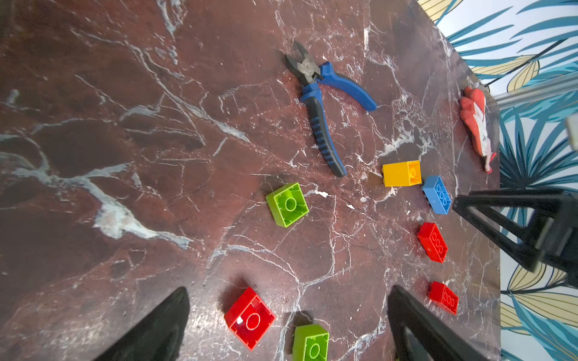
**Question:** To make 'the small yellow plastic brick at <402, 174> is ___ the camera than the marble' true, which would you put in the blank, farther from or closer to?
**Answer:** Farther from.

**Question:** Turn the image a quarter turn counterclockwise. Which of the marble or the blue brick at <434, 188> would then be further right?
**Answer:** The blue brick.

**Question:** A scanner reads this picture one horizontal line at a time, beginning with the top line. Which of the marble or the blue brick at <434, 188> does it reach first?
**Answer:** The marble.

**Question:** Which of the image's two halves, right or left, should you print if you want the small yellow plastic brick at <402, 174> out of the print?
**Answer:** Left.

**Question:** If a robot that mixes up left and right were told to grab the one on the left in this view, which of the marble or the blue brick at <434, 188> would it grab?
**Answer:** The blue brick.

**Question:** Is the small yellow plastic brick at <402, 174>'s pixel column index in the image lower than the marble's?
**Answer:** No.

